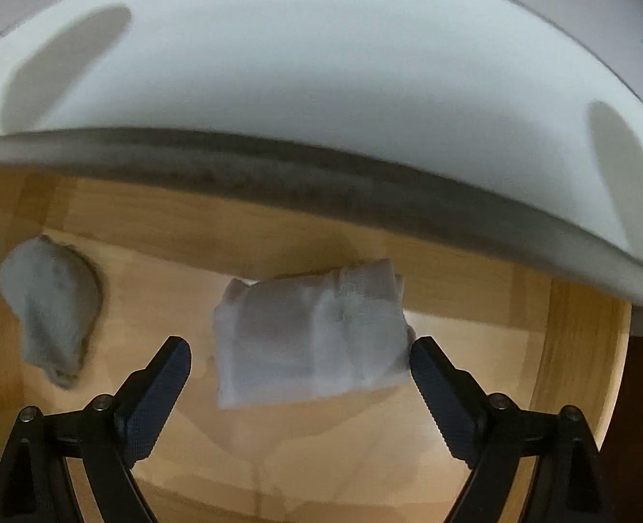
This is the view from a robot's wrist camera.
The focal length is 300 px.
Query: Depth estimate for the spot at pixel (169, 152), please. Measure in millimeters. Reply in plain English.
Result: The range from the camera to the spot at pixel (169, 152) is 69 millimeters.
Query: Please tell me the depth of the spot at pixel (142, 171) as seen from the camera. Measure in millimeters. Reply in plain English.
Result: The estimated depth of the spot at pixel (142, 171) from the camera is 71 millimeters.
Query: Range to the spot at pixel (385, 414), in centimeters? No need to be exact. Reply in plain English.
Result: The spot at pixel (385, 414) lies at roughly 15 centimeters from the camera.
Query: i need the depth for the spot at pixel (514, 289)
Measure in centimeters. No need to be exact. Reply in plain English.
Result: Seen from the camera, the spot at pixel (514, 289) lies at a depth of 17 centimeters.
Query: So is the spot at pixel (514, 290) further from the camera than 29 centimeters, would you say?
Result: no
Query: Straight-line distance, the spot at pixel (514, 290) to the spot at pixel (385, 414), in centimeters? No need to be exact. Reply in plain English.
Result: Measured in 3D, the distance from the spot at pixel (514, 290) to the spot at pixel (385, 414) is 12 centimeters.
